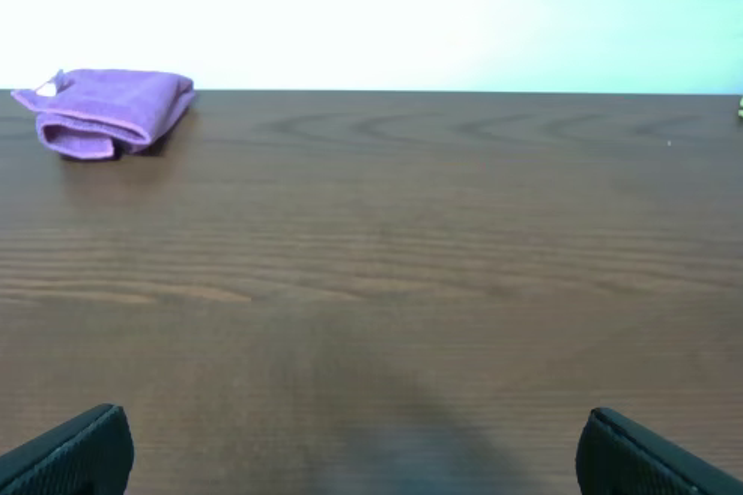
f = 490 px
Q: Tell me whether the purple cloth @ (x=122, y=107) is left or right of the end effector.
A) left B) right
A: A)
Q: How far should the end effector advance along its axis to be level with the purple cloth @ (x=122, y=107)?
A) 21.8 centimeters B) 38.6 centimeters C) 12.3 centimeters
A: B)
